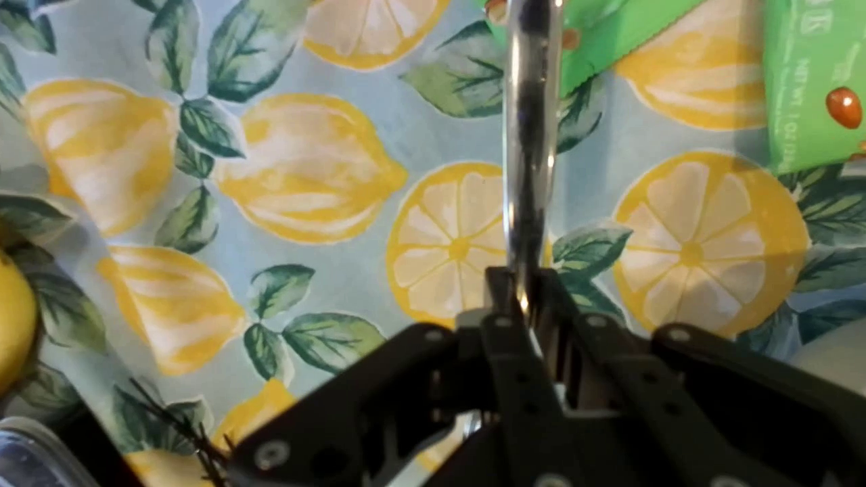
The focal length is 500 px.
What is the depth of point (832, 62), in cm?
16.2
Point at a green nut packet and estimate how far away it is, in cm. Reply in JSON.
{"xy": [816, 28], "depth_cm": 16.1}
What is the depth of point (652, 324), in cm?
21.3
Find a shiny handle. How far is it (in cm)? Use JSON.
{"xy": [521, 242], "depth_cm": 16.2}
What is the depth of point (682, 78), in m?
0.189
